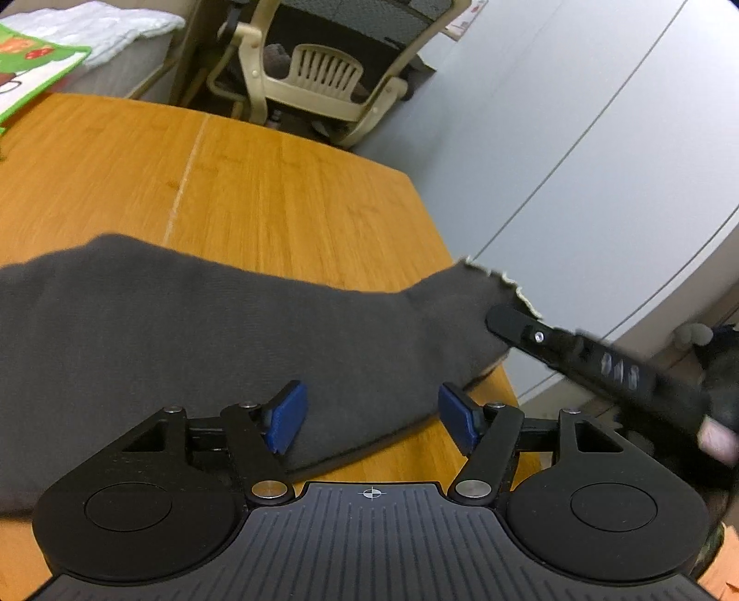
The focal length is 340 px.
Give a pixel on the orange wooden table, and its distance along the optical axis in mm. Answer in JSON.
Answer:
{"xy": [259, 184], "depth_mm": 266}

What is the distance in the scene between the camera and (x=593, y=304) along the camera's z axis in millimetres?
587

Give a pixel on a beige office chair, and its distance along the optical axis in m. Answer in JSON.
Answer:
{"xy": [323, 78], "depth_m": 0.716}

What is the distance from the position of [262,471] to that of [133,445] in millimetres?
39

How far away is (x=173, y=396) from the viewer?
12.8 cm

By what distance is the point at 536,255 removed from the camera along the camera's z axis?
71.9cm

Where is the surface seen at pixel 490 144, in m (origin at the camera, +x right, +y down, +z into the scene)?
(0.339, -0.456, 0.862)

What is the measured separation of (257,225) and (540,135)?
0.786 metres

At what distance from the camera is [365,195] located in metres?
0.340

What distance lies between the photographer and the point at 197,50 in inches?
39.07

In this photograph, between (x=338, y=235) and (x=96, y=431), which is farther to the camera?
(x=338, y=235)

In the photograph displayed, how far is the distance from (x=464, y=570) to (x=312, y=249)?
0.232 meters

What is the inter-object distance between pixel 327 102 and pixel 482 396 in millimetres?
792

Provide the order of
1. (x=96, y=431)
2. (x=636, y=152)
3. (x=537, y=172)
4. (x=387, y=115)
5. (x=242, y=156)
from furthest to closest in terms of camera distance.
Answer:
(x=387, y=115), (x=537, y=172), (x=636, y=152), (x=242, y=156), (x=96, y=431)

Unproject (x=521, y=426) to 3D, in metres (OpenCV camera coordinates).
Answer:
(0.041, 0.033, 0.085)

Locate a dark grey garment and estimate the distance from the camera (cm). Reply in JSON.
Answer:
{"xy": [221, 333], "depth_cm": 16.3}

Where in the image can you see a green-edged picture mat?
[33, 69]

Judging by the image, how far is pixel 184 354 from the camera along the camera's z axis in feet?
0.465

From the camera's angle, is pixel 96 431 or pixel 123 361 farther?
pixel 123 361

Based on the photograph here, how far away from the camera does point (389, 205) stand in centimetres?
35.4

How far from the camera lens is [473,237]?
90.1cm
